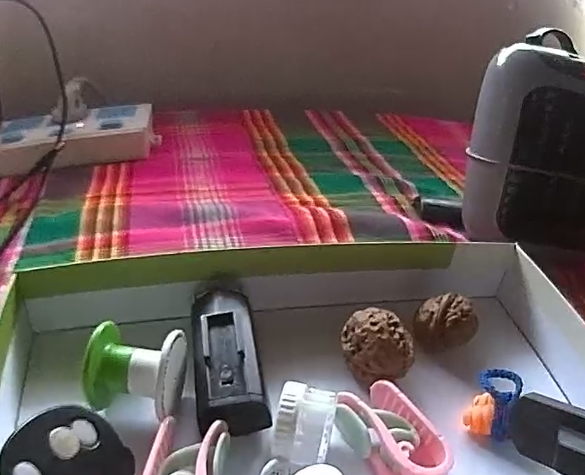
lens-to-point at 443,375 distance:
211 mm.
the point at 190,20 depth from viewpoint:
505 mm.
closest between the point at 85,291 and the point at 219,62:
The point at 85,291.
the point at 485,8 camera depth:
569 mm.
